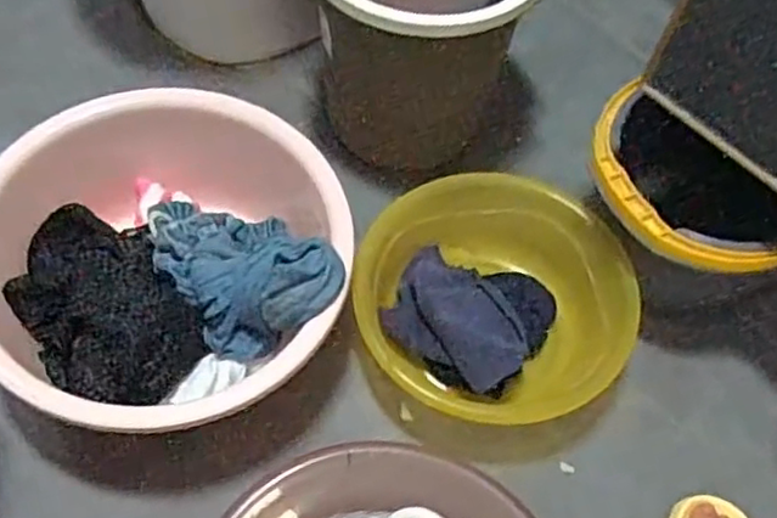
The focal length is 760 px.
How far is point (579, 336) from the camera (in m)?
0.794
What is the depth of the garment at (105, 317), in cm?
80.4
